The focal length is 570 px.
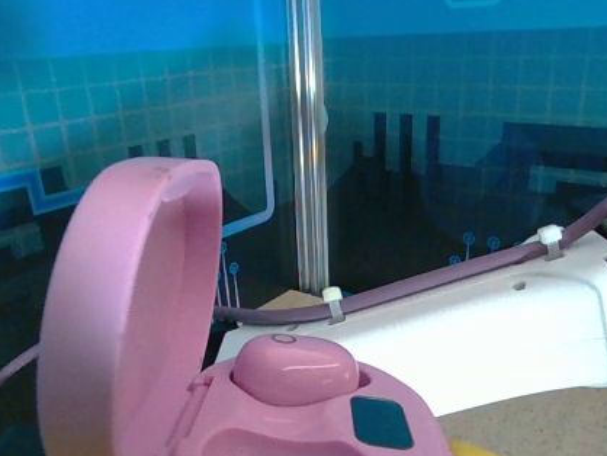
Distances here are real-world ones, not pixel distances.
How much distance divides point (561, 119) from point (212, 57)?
44.9cm

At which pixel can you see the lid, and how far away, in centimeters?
(127,317), 5.1 centimeters

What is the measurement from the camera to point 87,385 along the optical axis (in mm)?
51

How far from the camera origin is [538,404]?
640 millimetres

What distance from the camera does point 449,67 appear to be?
763mm

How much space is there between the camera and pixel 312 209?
37.14 inches

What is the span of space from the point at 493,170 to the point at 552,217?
98mm

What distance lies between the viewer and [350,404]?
85 millimetres

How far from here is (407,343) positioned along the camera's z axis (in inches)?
9.09

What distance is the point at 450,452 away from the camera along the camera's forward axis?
3.03 inches

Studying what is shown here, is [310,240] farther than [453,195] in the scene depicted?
Yes

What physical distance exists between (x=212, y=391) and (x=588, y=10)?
0.71 metres

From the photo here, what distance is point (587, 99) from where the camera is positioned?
2.204 ft

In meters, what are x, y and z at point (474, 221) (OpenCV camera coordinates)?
(0.240, -0.008, 0.799)

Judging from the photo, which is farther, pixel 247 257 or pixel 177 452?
pixel 247 257

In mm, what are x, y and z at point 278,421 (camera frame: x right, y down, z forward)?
(-4, 28, 79)

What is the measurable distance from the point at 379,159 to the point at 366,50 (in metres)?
0.16

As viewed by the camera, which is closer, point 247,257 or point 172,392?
point 172,392
